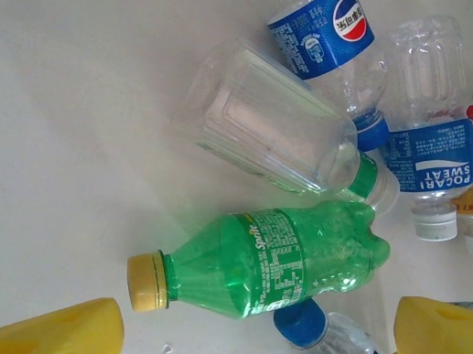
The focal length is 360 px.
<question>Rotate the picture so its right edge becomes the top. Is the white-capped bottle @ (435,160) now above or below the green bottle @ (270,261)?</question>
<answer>above</answer>
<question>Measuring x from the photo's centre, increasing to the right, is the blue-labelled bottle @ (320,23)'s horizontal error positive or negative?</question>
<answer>positive</answer>
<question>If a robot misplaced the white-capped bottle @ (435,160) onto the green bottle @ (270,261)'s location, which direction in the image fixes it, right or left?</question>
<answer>right</answer>
